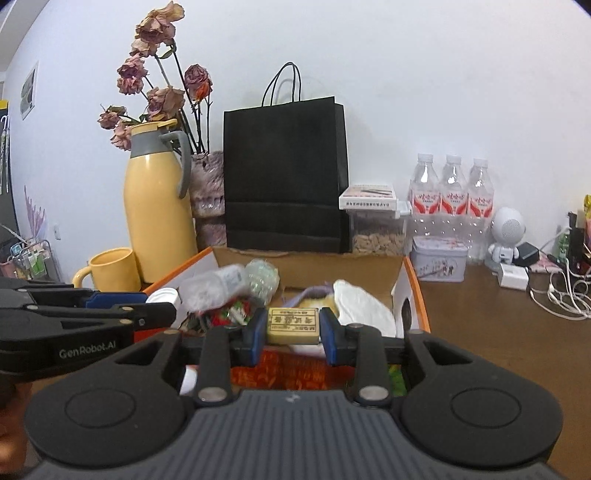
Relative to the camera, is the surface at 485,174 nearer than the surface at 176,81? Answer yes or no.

yes

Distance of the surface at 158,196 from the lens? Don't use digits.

forty-five centimetres

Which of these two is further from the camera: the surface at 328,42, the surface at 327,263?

the surface at 328,42

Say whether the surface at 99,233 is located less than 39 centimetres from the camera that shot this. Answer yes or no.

no

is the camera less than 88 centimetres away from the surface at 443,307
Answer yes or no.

yes

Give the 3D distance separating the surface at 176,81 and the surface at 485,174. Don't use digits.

eighty-one centimetres

